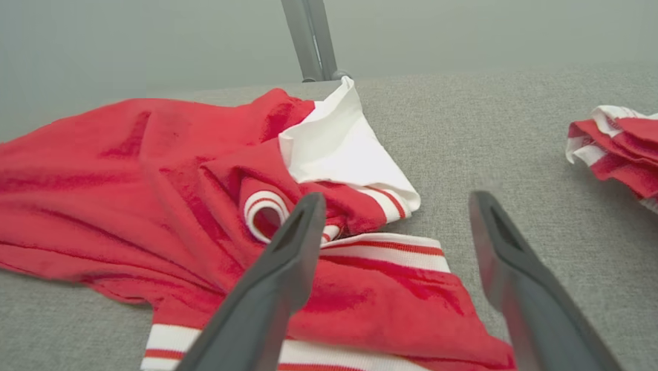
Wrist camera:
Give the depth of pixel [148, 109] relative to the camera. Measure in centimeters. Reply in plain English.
Pixel [148, 109] has a depth from the camera of 30 centimeters.
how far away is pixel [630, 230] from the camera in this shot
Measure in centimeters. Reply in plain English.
Pixel [630, 230] appears at a camera distance of 17 centimeters.
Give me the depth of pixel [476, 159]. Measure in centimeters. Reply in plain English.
The distance between the lens and pixel [476, 159] is 24 centimeters.
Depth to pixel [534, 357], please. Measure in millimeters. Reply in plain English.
Pixel [534, 357] is at a depth of 63 millimeters.
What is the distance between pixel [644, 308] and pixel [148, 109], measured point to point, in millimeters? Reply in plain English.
The distance separating pixel [644, 308] and pixel [148, 109] is roughly 339 millimeters.
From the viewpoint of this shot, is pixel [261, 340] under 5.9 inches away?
Yep.
